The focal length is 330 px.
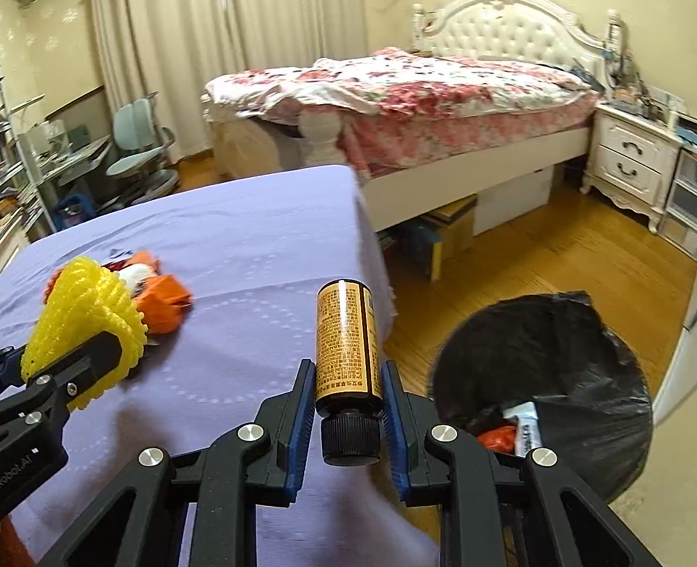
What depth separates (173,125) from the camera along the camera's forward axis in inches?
92.90

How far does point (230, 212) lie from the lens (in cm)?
37.1

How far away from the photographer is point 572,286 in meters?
1.025

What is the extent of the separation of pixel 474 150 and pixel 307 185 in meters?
0.796

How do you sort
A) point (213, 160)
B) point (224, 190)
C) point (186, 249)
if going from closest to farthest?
point (186, 249), point (224, 190), point (213, 160)

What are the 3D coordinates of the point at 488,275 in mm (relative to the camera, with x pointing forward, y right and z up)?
(1115, 502, 29)

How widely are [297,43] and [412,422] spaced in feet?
10.913

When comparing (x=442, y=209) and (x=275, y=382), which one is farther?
(x=442, y=209)

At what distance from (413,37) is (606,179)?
2.231m

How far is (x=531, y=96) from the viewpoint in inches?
37.44

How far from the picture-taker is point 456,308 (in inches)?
40.10

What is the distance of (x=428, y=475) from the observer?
2.61 inches

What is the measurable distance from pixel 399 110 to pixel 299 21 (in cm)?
265.8

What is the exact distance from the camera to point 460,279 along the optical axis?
1114 millimetres

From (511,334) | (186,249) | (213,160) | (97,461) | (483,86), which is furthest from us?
(213,160)

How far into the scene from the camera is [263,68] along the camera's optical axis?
8.104ft

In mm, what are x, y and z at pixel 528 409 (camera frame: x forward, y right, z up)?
(359, 233, -161)

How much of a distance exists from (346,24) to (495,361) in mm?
3451

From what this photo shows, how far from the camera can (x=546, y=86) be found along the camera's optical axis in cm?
105.5

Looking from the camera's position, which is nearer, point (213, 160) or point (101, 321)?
point (101, 321)

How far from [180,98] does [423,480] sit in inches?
121.86

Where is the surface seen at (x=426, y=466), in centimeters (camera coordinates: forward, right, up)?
(6.9, 1.9, -4.4)
